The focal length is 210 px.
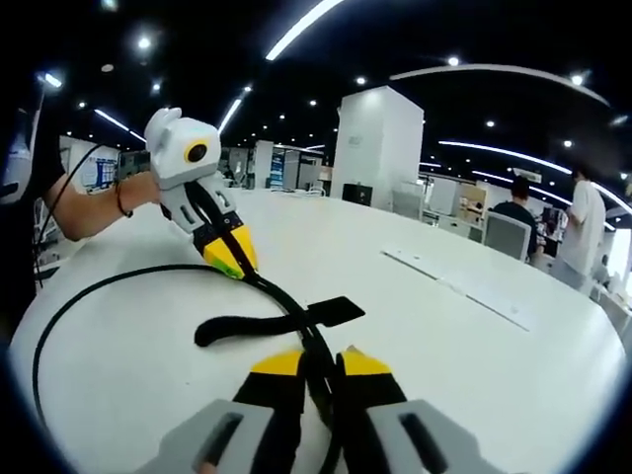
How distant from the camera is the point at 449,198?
1853 mm

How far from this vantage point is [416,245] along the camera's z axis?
17.55 inches

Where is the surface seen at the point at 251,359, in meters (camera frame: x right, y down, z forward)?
(-0.043, 0.070, 0.115)

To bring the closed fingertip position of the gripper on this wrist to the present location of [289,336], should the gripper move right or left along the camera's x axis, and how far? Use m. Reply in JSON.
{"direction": "left", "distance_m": 0.033}

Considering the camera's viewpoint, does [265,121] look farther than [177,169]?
Yes

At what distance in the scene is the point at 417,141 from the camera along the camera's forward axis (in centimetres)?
272.7

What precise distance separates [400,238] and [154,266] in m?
0.502

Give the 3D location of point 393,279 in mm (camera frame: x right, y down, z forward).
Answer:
(98, 39, 262)

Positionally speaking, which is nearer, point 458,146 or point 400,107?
point 400,107

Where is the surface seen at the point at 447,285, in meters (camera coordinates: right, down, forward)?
(0.185, 0.050, 0.256)

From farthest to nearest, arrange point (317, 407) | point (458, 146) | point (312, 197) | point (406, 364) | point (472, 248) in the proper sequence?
point (458, 146) → point (312, 197) → point (472, 248) → point (406, 364) → point (317, 407)

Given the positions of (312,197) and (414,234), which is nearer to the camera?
(414,234)

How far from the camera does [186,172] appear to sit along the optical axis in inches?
6.03

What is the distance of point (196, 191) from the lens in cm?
18.2

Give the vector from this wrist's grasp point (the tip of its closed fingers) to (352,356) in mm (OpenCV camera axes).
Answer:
(5, -2, -33)

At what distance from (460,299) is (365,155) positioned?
9.384 ft

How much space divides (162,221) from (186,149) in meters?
0.367

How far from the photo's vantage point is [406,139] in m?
2.599

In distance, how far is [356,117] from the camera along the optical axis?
2.683 meters

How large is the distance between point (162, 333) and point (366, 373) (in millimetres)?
141

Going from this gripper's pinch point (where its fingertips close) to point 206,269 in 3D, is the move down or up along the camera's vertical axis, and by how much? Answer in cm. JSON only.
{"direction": "up", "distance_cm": 3.4}

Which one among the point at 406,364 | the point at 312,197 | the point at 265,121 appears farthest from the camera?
the point at 265,121

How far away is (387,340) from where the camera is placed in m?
0.149

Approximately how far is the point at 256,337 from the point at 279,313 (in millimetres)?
36

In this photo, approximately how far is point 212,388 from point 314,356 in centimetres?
6.5

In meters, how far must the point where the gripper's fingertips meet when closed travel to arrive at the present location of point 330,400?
0.045

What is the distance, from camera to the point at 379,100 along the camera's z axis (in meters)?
2.286
